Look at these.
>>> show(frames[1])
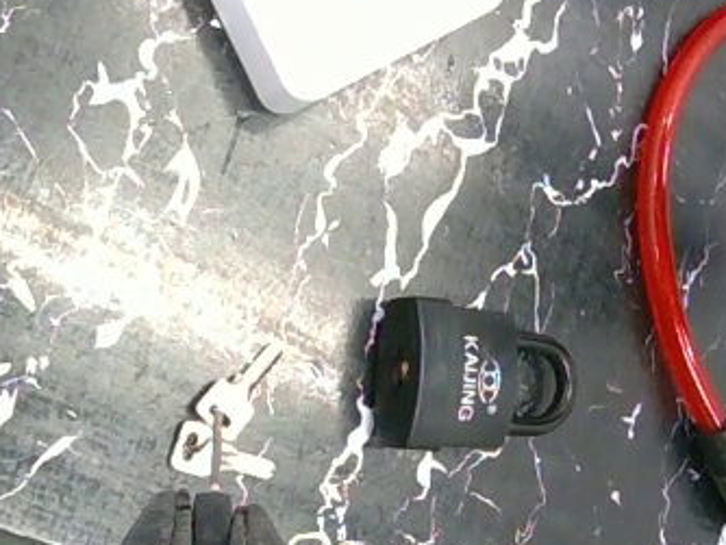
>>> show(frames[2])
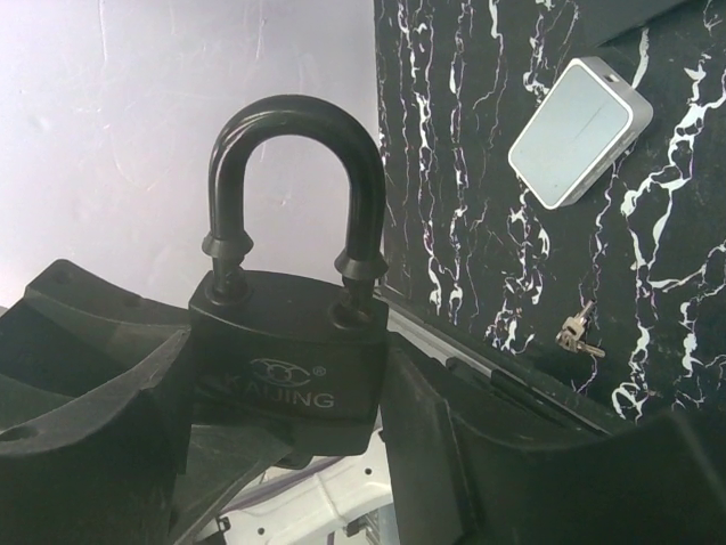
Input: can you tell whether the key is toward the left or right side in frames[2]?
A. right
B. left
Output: A
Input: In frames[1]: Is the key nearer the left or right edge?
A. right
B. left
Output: B
